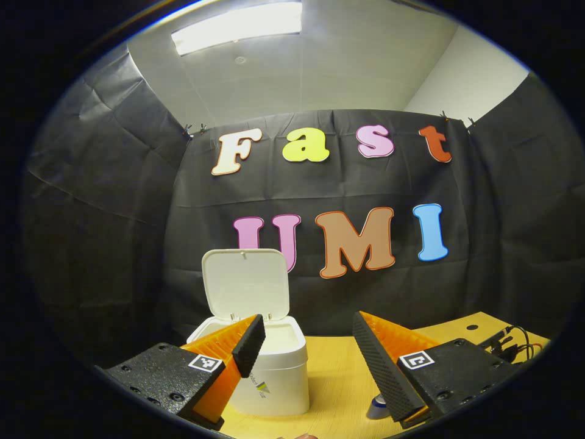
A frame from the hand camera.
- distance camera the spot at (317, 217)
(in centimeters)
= 77.3
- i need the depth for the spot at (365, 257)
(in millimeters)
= 704
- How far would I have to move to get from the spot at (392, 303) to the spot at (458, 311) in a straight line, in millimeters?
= 364
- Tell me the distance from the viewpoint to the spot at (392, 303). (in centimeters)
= 62.3
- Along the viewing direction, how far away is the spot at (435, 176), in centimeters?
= 68.3
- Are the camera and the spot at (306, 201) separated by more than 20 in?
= yep
